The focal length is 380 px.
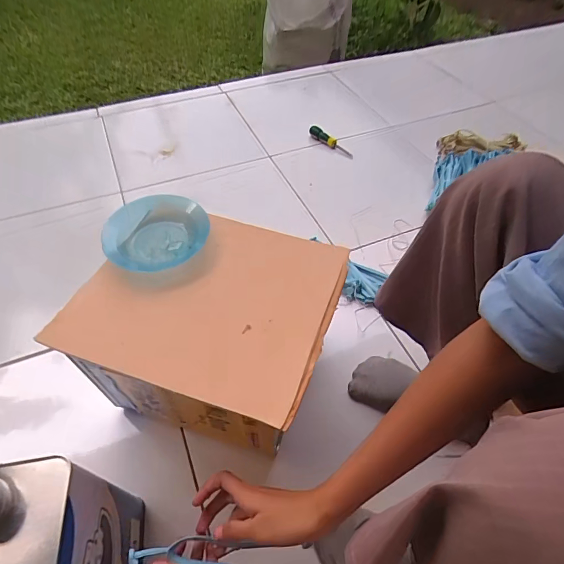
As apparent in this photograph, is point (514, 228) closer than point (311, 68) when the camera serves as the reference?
Yes

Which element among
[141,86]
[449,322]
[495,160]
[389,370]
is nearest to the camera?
[495,160]

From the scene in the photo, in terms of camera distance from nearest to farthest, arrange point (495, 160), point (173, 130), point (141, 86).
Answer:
point (495, 160) < point (173, 130) < point (141, 86)

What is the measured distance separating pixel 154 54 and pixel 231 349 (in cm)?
181.6

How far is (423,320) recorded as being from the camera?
1.645 feet

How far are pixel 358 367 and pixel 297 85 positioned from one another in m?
0.988

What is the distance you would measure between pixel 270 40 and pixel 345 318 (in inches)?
46.51

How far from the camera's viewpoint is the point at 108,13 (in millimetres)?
2196

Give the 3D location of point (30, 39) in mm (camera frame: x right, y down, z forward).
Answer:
(-1256, -1209, 1875)

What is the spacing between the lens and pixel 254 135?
129.5cm

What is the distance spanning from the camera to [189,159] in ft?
4.216

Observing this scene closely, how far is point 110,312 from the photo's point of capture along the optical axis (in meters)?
0.419

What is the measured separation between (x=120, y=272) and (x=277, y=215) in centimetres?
78.8

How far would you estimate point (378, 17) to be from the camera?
190.8 cm

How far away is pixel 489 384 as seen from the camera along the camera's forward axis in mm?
310

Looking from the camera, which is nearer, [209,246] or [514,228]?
[514,228]

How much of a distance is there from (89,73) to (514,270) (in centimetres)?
196.3

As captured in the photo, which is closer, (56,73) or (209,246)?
(209,246)

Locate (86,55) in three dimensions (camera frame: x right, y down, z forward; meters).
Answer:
(-0.964, -1.118, 1.855)

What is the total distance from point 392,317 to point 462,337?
0.692 ft

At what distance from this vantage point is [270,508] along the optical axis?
1.122ft

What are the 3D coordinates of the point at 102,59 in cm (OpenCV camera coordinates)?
(-87.2, -108.2, 182.6)

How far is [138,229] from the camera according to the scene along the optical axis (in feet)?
1.563
